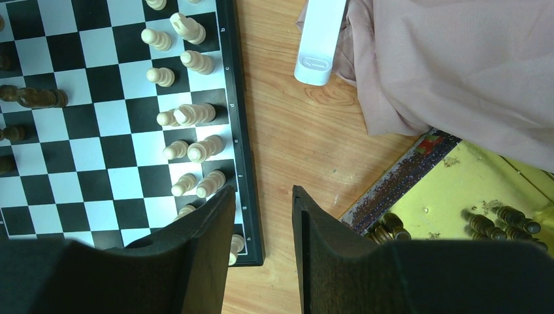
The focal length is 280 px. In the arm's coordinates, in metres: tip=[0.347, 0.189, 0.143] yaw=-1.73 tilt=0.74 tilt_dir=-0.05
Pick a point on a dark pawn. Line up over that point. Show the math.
Dark pawn: pixel (510, 215)
Going straight down, the gripper lands at: (280, 158)
Error right in the image ≈ 0.206 m
Error up in the image ≈ -0.045 m
Image right, in the arm's axes = (cos(yaw), sin(yaw)) = (cos(-1.73), sin(-1.73)) = (-0.159, -0.987)
Image up, in the arm's axes = (-sin(yaw), cos(yaw)) = (0.987, -0.159)
Move = error right × image right + error up × image up = 0.206 × (-0.159, -0.987) + (-0.045) × (0.987, -0.159) = (-0.077, -0.196) m
New position = tip + move = (0.347, 0.189) + (-0.077, -0.196) = (0.270, -0.007) m
Distance to move = √((-0.077)² + (-0.196)²) = 0.211 m
Lined up already (within 0.02 m)? 0.211 ≥ 0.02, so no
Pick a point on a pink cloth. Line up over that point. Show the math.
Pink cloth: pixel (447, 60)
Going straight down, the gripper lands at: (280, 158)
Error right in the image ≈ 0.104 m
Error up in the image ≈ 0.073 m
Image right, in the arm's axes = (cos(yaw), sin(yaw)) = (cos(-1.73), sin(-1.73)) = (-0.159, -0.987)
Image up, in the arm's axes = (-sin(yaw), cos(yaw)) = (0.987, -0.159)
Move = error right × image right + error up × image up = 0.104 × (-0.159, -0.987) + 0.073 × (0.987, -0.159) = (0.056, -0.114) m
New position = tip + move = (0.347, 0.189) + (0.056, -0.114) = (0.403, 0.075) m
Distance to move = √(0.056² + (-0.114)²) = 0.127 m
Lined up already (within 0.02 m)? 0.127 ≥ 0.02, so no
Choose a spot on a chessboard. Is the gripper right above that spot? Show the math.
Chessboard: pixel (85, 191)
Going straight down, the gripper lands at: (280, 158)
Error right in the image ≈ -0.192 m
Error up in the image ≈ -0.034 m
Image right, in the arm's axes = (cos(yaw), sin(yaw)) = (cos(-1.73), sin(-1.73)) = (-0.159, -0.987)
Image up, in the arm's axes = (-sin(yaw), cos(yaw)) = (0.987, -0.159)
Move = error right × image right + error up × image up = -0.192 × (-0.159, -0.987) + (-0.034) × (0.987, -0.159) = (-0.003, 0.195) m
New position = tip + move = (0.347, 0.189) + (-0.003, 0.195) = (0.344, 0.384) m
Distance to move = √((-0.003)² + 0.195²) = 0.195 m
Lined up (within 0.02 m)? 0.195 ≥ 0.02, so no
